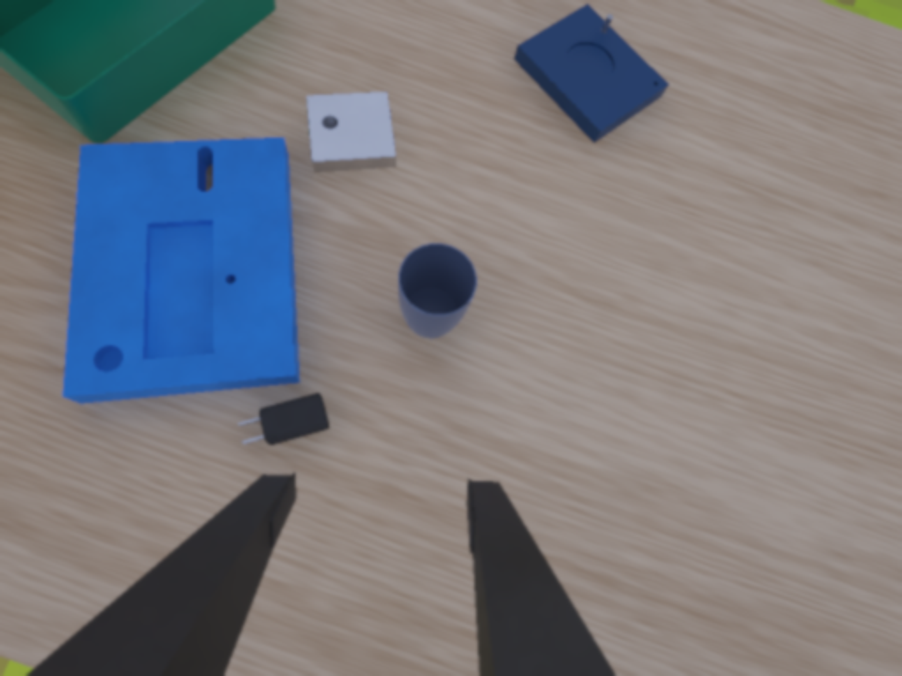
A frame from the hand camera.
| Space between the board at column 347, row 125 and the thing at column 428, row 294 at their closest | 10.8 cm |
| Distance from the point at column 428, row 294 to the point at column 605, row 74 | 26.1 cm |
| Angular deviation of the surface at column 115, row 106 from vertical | 0 degrees |
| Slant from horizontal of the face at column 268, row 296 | 0 degrees |
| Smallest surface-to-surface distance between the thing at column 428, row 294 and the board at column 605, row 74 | 19.1 cm |
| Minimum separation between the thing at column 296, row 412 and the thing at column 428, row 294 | 7.8 cm |
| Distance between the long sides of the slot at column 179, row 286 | 4.5 cm |
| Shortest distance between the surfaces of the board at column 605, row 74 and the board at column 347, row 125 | 12.6 cm |
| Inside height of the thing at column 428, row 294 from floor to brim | 6.3 cm |
